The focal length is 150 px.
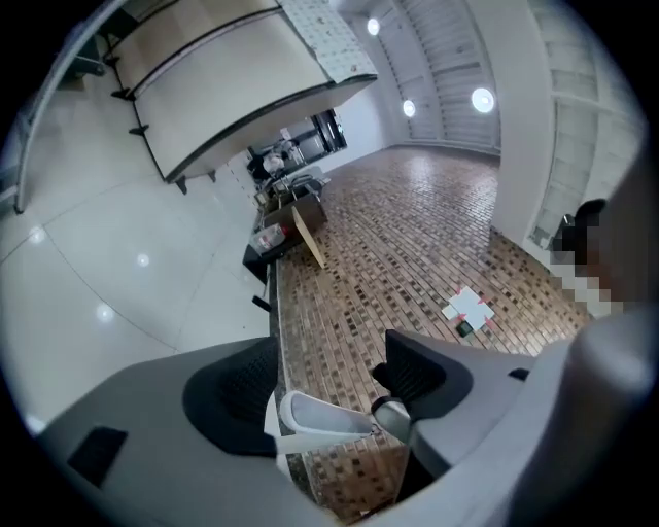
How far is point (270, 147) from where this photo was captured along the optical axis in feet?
13.241

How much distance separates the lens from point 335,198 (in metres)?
3.052

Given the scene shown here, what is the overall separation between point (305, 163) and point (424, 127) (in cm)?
446.2

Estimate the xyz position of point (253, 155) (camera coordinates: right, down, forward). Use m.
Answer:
(-2.168, -2.963, 3.648)

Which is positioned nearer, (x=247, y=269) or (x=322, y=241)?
(x=247, y=269)

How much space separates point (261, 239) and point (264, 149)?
13.678 ft

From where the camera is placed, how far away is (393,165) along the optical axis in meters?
3.410

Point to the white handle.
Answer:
(324, 418)

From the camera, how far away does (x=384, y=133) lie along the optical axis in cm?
486.0

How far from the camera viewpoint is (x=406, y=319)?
1.004 meters

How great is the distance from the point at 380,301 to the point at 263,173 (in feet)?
12.701

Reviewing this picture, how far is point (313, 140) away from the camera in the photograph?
4536mm

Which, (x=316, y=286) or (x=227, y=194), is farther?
(x=227, y=194)

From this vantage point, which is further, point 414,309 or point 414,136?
point 414,136

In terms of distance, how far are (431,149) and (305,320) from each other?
547.2cm

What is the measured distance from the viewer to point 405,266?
132.1 centimetres

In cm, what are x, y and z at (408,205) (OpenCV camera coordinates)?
(107.3, -76.5, 195.5)

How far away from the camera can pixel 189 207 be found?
0.978m
